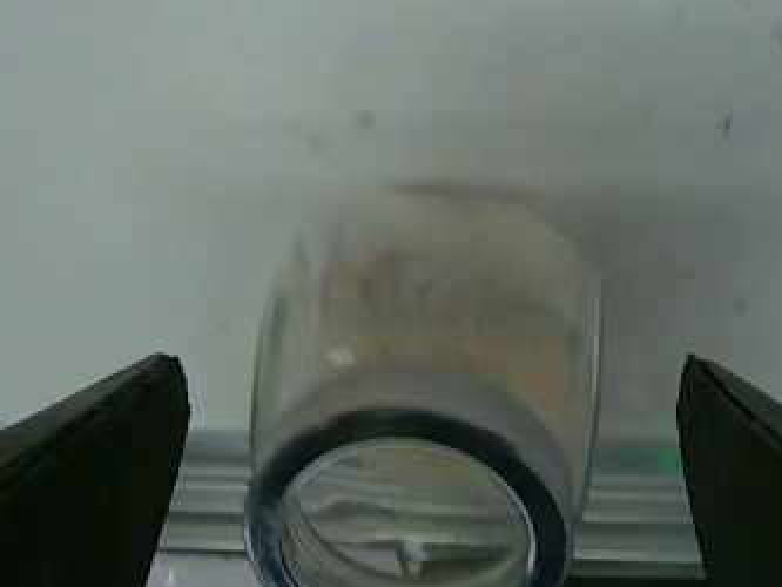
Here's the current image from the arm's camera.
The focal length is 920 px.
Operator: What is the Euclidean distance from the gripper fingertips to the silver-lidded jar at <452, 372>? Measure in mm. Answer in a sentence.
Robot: The Euclidean distance from the gripper fingertips to the silver-lidded jar at <452, 372> is 37 millimeters.
